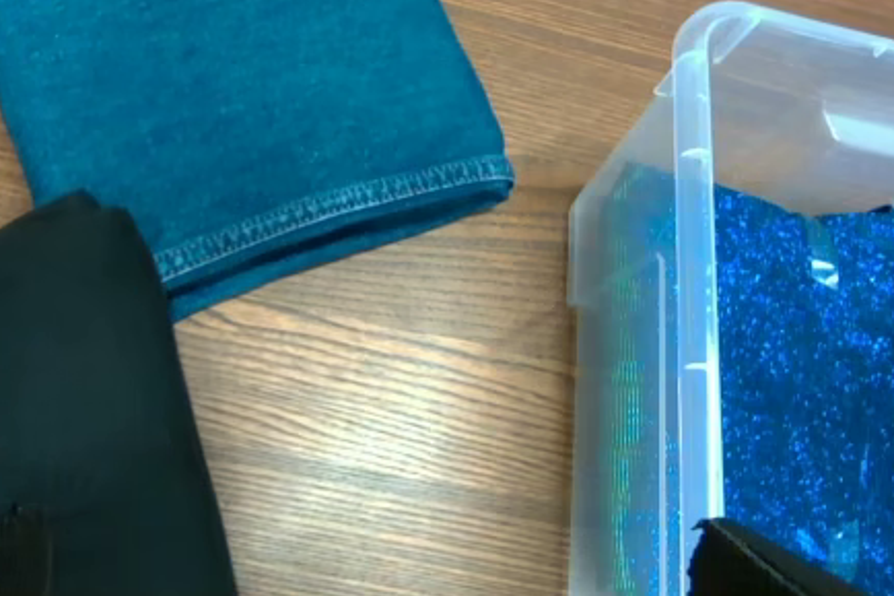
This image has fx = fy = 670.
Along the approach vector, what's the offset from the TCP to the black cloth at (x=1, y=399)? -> ~13.9 centimetres.
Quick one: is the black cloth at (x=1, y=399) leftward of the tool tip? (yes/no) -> Yes.
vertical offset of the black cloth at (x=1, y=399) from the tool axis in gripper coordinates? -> Down by 7.0 centimetres.
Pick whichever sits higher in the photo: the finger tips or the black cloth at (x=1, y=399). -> The black cloth at (x=1, y=399).
